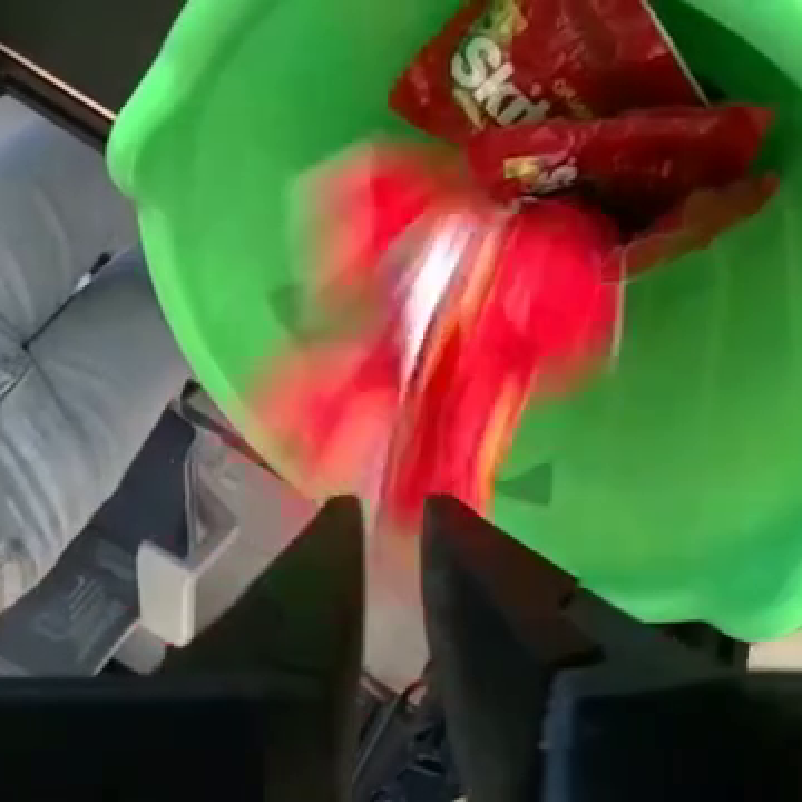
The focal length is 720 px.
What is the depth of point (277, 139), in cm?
18.4
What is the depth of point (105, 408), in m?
0.574
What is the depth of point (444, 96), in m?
0.205
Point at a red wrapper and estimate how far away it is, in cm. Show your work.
Pixel: (531, 59)
Opposite edges: (396, 82), (667, 39)
Size in the image = √((667 - 396)² + (82 - 39)²) = 274 px
Physical size ≈ 7.1 cm
Distance from the camera = focal length × physical size / size in the image = 720 × 7.1 / 274 = 18.7 cm
